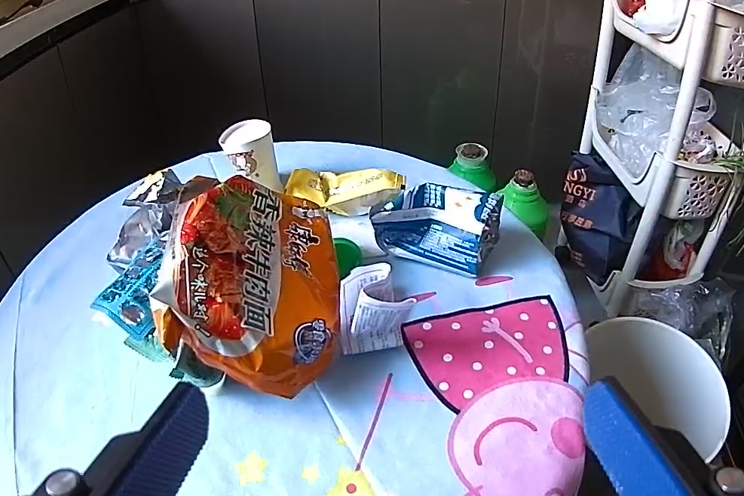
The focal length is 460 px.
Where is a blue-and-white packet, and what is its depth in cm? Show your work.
Location: (439, 229)
Endpoints: (370, 215), (498, 238)
Span in the image = √((498 - 370)² + (238 - 215)²) = 130 px
Physical span ≈ 10.9 cm
Distance from the camera = focal length × physical span / span in the image = 460 × 10.9 / 130 = 38.6 cm
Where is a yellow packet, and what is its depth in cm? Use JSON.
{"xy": [349, 188], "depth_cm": 44.8}
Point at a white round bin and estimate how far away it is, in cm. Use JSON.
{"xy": [662, 391], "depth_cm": 48.3}
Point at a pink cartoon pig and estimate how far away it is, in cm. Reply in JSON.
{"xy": [511, 474], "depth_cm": 25.6}
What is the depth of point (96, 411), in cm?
28.1
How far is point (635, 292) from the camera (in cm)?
89.0
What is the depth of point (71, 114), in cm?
74.2
